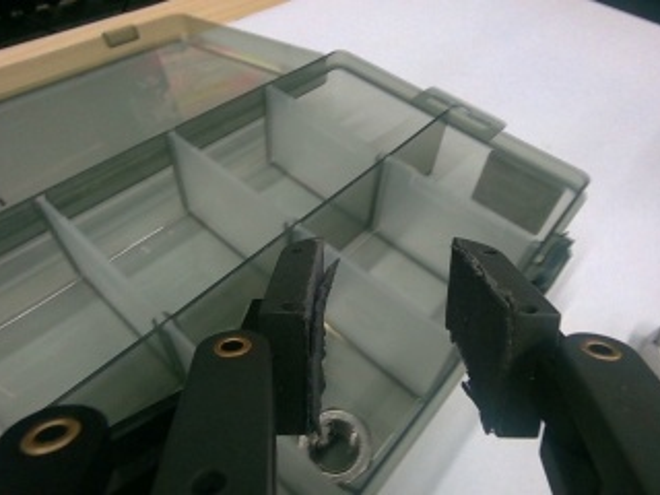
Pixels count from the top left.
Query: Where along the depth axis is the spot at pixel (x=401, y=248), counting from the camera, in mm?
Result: It's 191 mm away.
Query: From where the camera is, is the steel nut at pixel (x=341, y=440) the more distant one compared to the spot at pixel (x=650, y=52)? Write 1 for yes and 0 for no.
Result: 0
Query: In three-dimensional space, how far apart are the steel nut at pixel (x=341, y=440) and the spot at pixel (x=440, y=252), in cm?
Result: Around 7.9 cm, point to point.
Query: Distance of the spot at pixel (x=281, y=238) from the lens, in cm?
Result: The camera is 14.1 cm from the spot at pixel (x=281, y=238).
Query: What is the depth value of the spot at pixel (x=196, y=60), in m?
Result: 0.273 m.
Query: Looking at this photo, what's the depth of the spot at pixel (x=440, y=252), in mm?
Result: I'd say 176 mm.
